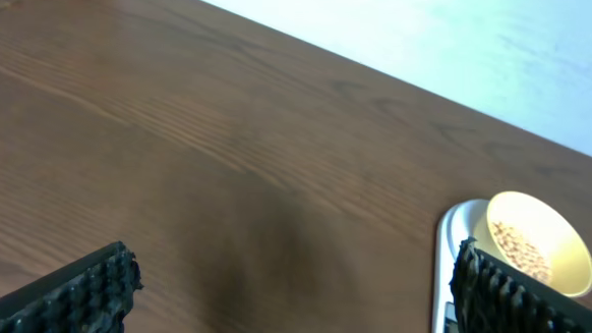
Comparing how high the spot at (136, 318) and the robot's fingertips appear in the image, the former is lower.
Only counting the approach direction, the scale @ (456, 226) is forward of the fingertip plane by 25.3 cm.
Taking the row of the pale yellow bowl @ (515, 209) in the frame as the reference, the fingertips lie below it.
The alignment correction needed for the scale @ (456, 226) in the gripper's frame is 19.5 cm right and 19.1 cm down.
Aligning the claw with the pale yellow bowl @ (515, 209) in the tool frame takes 26.6 cm right and 16.9 cm down.
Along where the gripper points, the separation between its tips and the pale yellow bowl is 25.9 cm.
